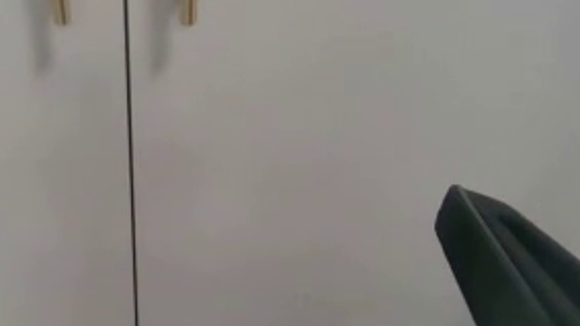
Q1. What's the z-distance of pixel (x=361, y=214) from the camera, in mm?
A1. Its depth is about 571 millimetres.

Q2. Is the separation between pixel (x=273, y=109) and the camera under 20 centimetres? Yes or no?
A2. No

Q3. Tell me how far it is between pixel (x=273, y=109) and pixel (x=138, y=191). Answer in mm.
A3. Looks like 121 millimetres.

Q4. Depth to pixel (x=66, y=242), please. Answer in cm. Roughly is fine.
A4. Depth: 53 centimetres.

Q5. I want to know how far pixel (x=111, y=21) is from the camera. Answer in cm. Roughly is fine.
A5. Around 43 centimetres.

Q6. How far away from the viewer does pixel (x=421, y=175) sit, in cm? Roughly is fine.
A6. About 56 centimetres.

